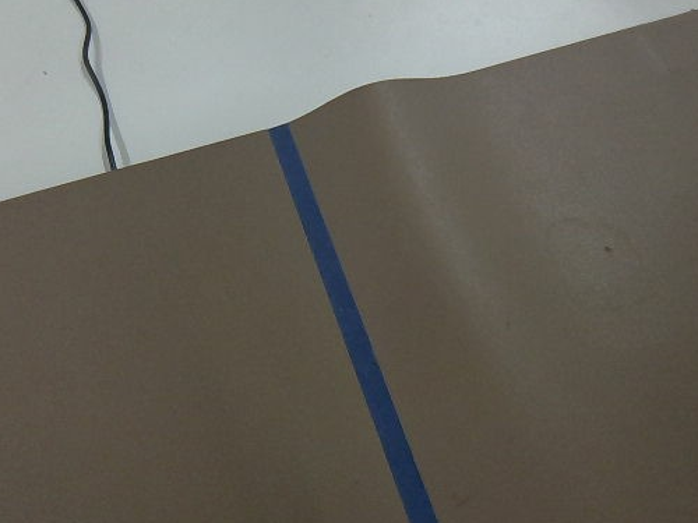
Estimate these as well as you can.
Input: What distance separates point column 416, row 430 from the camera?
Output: 25.4 centimetres
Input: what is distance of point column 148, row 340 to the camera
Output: 27.6 centimetres
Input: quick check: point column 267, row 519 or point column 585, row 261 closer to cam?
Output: point column 267, row 519
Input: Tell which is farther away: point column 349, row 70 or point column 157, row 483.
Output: point column 349, row 70
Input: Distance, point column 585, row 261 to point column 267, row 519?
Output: 17.3 centimetres
